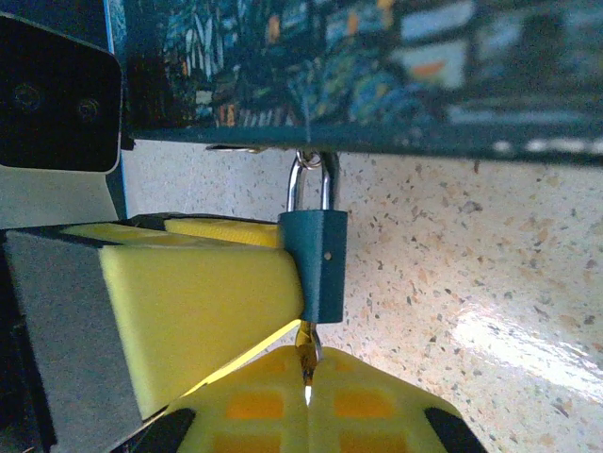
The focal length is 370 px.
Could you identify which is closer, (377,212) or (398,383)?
(398,383)

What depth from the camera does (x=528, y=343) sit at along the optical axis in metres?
0.101

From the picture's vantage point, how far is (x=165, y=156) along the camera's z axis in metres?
0.361

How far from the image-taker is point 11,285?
0.096 meters

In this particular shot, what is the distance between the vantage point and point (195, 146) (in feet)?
0.950

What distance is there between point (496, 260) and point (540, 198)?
0.021m

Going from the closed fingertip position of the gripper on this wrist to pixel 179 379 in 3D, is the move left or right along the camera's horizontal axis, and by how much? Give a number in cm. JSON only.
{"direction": "left", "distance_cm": 2.6}

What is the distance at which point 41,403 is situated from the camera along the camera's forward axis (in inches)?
3.88

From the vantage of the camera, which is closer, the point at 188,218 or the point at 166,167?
the point at 188,218

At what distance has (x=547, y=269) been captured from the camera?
3.70 inches

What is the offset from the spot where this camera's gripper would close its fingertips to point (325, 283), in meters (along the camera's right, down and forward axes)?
(0.004, -0.022, -0.008)

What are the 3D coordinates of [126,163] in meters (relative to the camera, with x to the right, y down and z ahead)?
(-0.256, -0.097, 0.534)

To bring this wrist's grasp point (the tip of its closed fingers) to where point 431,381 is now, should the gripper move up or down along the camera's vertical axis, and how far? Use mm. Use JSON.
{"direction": "down", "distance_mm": 19}

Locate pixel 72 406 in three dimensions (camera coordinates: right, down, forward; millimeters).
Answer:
(-53, 40, 83)

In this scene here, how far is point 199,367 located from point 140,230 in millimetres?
47

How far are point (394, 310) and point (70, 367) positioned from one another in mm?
105

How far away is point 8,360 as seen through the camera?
97 millimetres

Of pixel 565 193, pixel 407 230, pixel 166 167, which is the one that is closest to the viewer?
pixel 565 193

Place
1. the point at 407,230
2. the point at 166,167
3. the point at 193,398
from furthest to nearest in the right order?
the point at 166,167 → the point at 407,230 → the point at 193,398

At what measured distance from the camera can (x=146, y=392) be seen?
0.229 ft

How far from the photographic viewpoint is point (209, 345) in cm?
7.5

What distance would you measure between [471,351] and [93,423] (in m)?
0.105

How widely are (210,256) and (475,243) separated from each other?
0.078 metres

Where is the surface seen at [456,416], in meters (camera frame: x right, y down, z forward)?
(0.026, 0.031, 0.061)

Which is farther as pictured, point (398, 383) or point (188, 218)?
point (188, 218)

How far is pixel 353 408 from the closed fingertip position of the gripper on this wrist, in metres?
0.028
